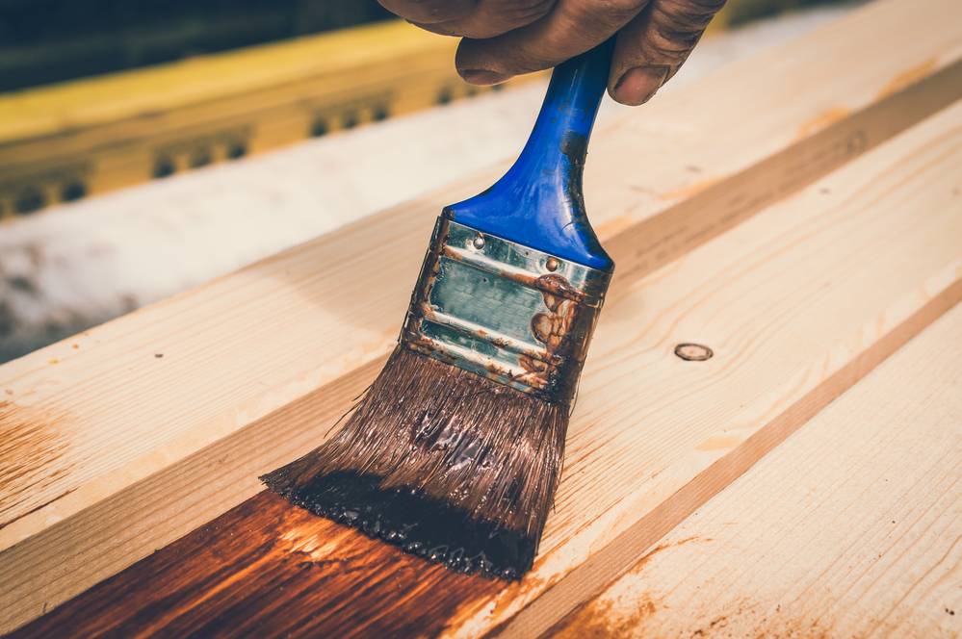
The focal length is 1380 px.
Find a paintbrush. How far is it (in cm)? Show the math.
Location: (481, 362)
Edge pixels: (404, 547), (609, 42)
Size in the image = √((609 − 404)² + (547 − 42)²) = 545 px
Real size ≈ 17.7 cm
Depth = focal length × real size ÷ size in the image = 1380 × 17.7 ÷ 545 = 44.8 cm
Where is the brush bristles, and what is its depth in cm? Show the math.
Location: (438, 468)
Edge pixels: (265, 476), (559, 473)
Size in the image = √((559 − 265)² + (476 − 473)²) = 294 px
Real size ≈ 9.5 cm
Depth = focal length × real size ÷ size in the image = 1380 × 9.5 ÷ 294 = 44.6 cm
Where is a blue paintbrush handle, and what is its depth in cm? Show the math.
Location: (550, 171)
Edge pixels: (525, 244), (610, 40)
Size in the image = √((610 − 525)² + (244 − 40)²) = 221 px
Real size ≈ 7.3 cm
Depth = focal length × real size ÷ size in the image = 1380 × 7.3 ÷ 221 = 45.6 cm
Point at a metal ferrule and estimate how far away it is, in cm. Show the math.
Location: (505, 311)
Edge pixels: (420, 278), (587, 344)
Size in the image = √((587 − 420)² + (344 − 278)²) = 180 px
Real size ≈ 5.9 cm
Depth = focal length × real size ÷ size in the image = 1380 × 5.9 ÷ 180 = 45.2 cm
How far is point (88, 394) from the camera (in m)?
0.471
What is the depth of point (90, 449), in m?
0.447
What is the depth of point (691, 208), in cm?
60.5
